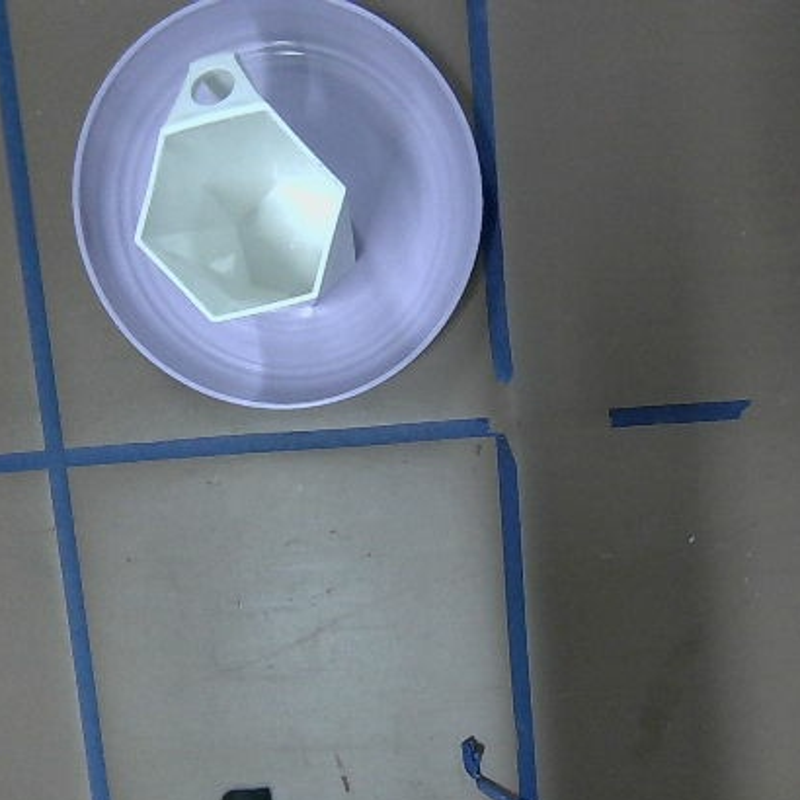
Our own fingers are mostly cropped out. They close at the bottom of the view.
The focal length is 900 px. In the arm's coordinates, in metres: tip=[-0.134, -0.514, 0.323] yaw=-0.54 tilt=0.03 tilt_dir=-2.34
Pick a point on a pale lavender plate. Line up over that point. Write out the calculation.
Pale lavender plate: at (344, 77)
Going straight down, the gripper lands at: (512, 498)
Gap right in the picture: about -0.081 m
Gap up in the picture: about 0.215 m
Picture right, in the arm's axes = (cos(yaw), sin(yaw)) = (cos(-0.54), sin(-0.54)) = (0.858, -0.514)
Picture up, in the arm's axes = (-sin(yaw), cos(yaw)) = (0.514, 0.858)
Move = gap right * picture right + gap up * picture up = -0.081 * (0.858, -0.514) + 0.215 * (0.514, 0.858) = (0.041, 0.226) m
Target = tip + move = (-0.134, -0.514) + (0.041, 0.226) = (-0.093, -0.288) m
Length of the move = sqrt(0.041^2 + 0.226^2) = 0.230 m
Lined up already (within 0.02 m)? 0.230 >= 0.02, so no
